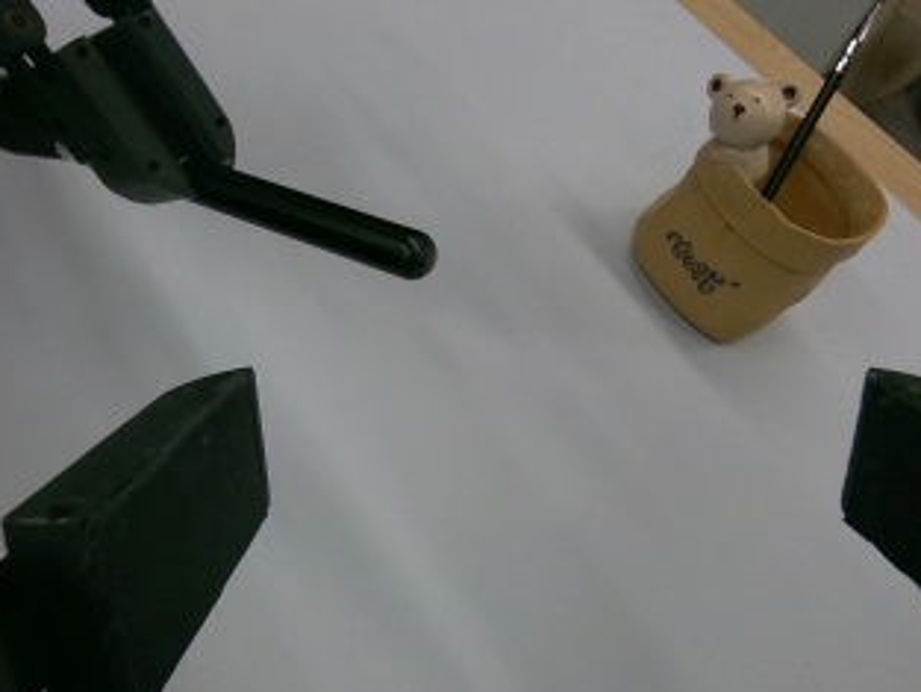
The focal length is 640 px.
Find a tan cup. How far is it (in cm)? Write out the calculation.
Pixel: (737, 254)
Edge pixels: (665, 299), (839, 149)
Apparent size = √((839 - 665)² + (299 - 149)²) = 230 px
Physical size ≈ 9.7 cm
Depth = focal length · physical size / apparent size = 640 · 9.7 / 230 = 27.0 cm
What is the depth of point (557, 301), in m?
0.294
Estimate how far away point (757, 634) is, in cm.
23.5
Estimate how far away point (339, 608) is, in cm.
20.7
